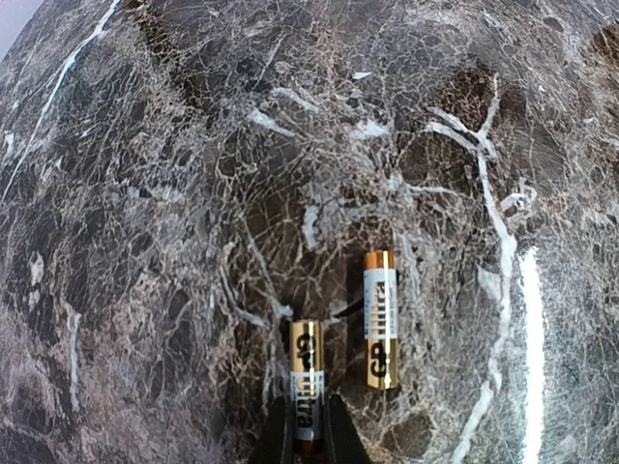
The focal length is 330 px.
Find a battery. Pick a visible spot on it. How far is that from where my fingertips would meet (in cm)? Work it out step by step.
Where the fingertips would meet: at (309, 409), depth: about 9.2 cm
Battery: at (379, 275), depth: about 10.0 cm
Forward = object depth - fingertip depth = 10.0 - 9.2 = 0.8 cm
Right of the fingertips: about 2.2 cm
Down from the fingertips: about -4.1 cm
Straight-line distance = sqrt(forward^2 + right^2 + down^2) = sqrt(0.8^2 + 2.2^2 + (-4.1)^2) = 4.7 cm
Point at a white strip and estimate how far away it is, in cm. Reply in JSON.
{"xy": [70, 62], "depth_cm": 17.0}
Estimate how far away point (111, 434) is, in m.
0.099
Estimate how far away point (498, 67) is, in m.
0.133
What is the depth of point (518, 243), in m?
0.107
